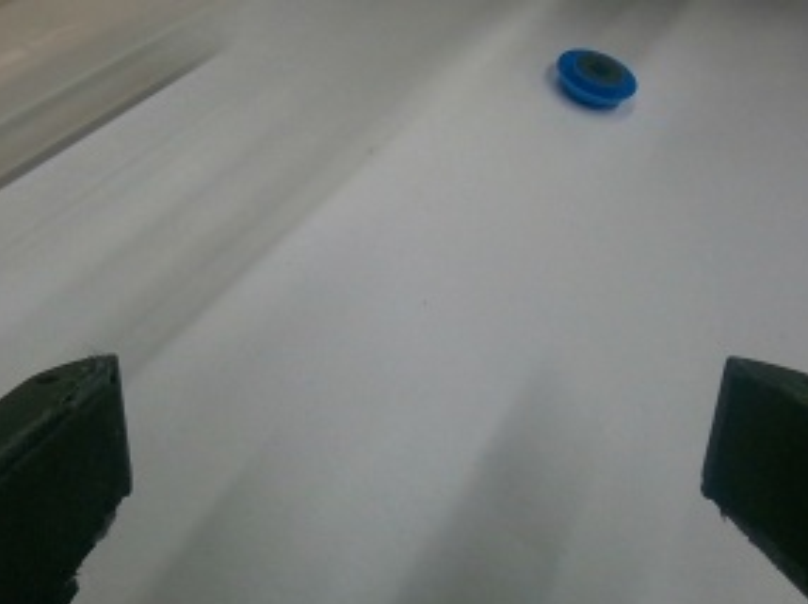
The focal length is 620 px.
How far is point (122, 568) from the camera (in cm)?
11.5
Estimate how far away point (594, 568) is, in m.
0.128
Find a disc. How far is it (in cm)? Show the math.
Location: (594, 77)
Edge pixels: (555, 66), (635, 93)
Apparent span = sqrt((635 - 555)**2 + (93 - 66)**2) = 84 px
Actual span ~ 2.9 cm
Distance from the camera = focal length * actual span / apparent span = 620 * 2.9 / 84 = 21.4 cm
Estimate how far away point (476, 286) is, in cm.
16.4
